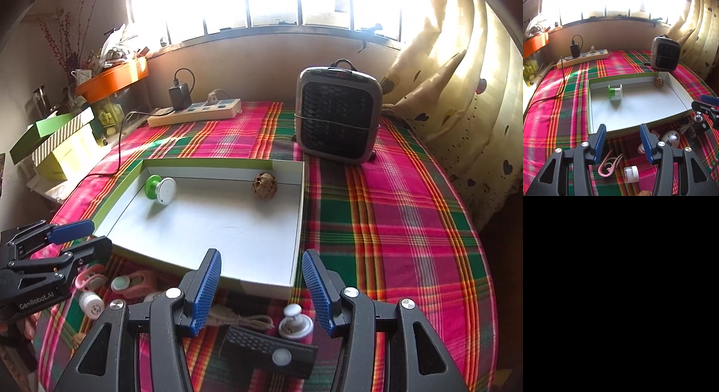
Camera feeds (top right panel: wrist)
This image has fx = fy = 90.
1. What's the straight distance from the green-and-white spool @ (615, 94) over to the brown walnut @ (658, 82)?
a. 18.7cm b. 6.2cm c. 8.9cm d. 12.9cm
d
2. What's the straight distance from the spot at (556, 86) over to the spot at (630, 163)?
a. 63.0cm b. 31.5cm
b
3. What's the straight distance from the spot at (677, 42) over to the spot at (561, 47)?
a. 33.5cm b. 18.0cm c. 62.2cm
c
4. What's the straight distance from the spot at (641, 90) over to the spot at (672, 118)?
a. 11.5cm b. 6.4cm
a
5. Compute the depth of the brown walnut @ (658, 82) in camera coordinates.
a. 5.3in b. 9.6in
b
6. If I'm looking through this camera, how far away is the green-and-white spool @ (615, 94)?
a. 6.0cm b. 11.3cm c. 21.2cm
c
